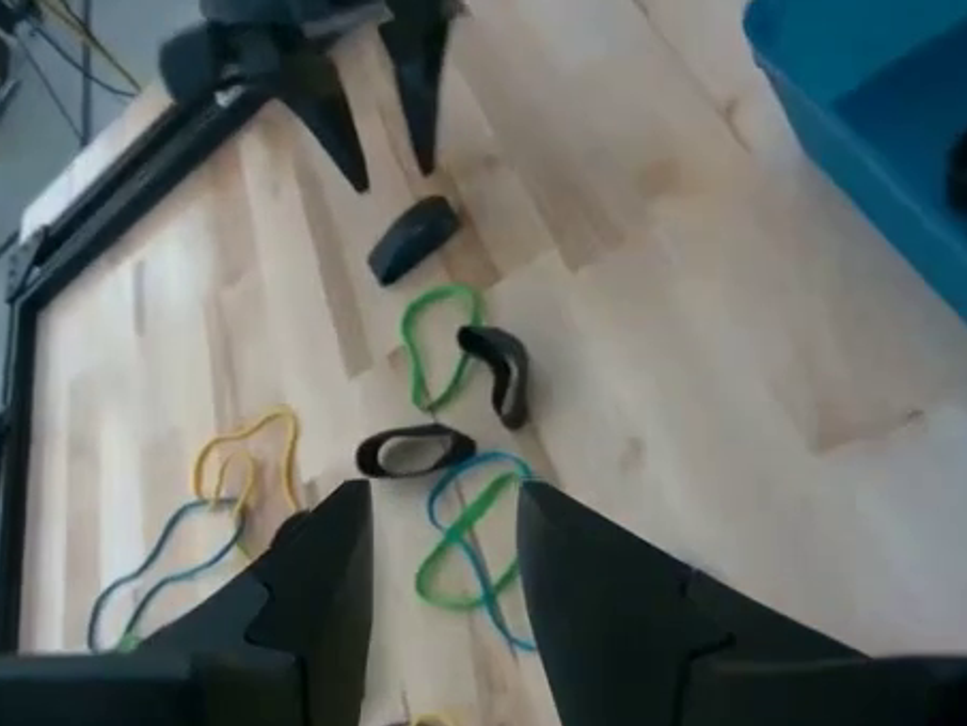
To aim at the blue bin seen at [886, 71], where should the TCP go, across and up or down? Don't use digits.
right one hundred eighty-five millimetres, up eighty-one millimetres
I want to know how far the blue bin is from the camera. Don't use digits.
two hundred sixty-six millimetres
